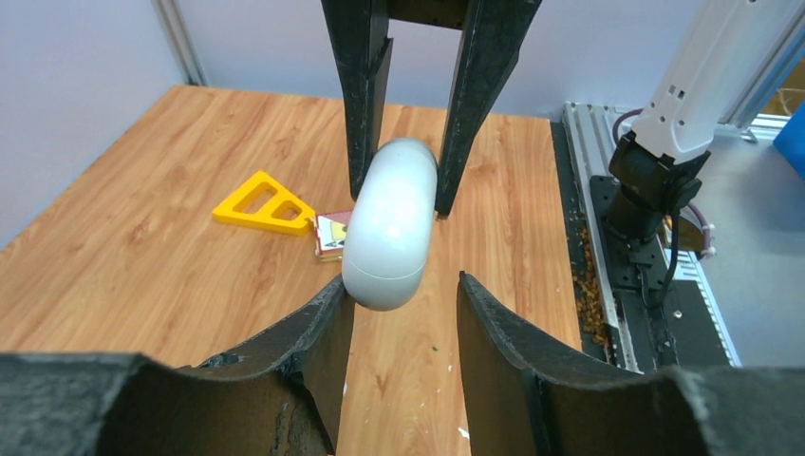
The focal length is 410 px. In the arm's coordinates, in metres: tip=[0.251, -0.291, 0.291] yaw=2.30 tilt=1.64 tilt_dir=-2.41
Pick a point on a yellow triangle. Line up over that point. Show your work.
Yellow triangle: at (264, 220)
Where the gripper would land: (405, 279)
Offset right in the image: about -0.195 m
Offset up in the image: about 0.282 m
Image right, in the arm's axes = (cos(yaw), sin(yaw)) = (cos(2.30), sin(2.30)) = (-0.666, 0.746)
Image up, in the arm's axes = (-sin(yaw), cos(yaw)) = (-0.746, -0.666)
Move = offset right * image right + offset up * image up = -0.195 * (-0.666, 0.746) + 0.282 * (-0.746, -0.666) = (-0.081, -0.333) m
Target = tip + move = (0.251, -0.291) + (-0.081, -0.333) = (0.170, -0.624) m
Length of the move = sqrt((-0.081)^2 + (-0.333)^2) = 0.343 m
Lined up before moving (within 0.02 m)? 0.343 >= 0.02, so no
